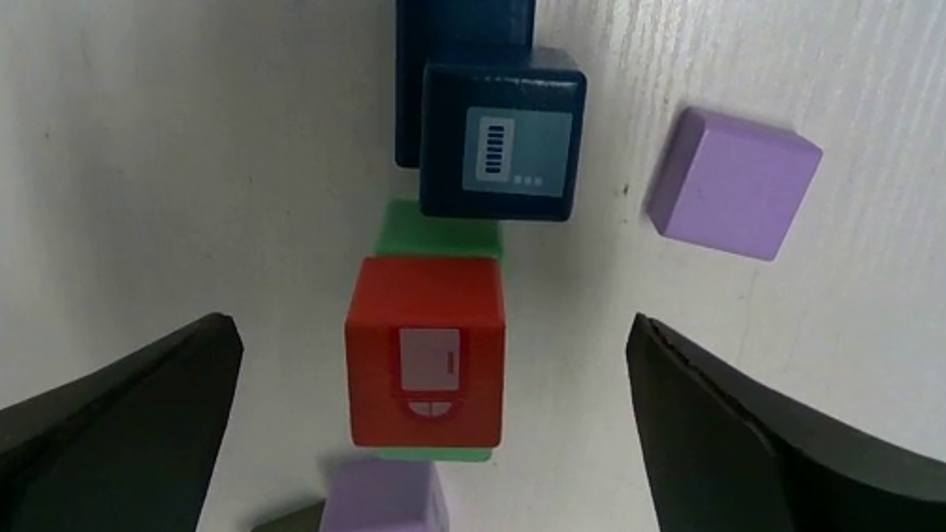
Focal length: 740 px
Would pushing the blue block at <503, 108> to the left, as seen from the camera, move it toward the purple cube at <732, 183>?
No
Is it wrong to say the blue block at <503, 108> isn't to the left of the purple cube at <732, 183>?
Yes
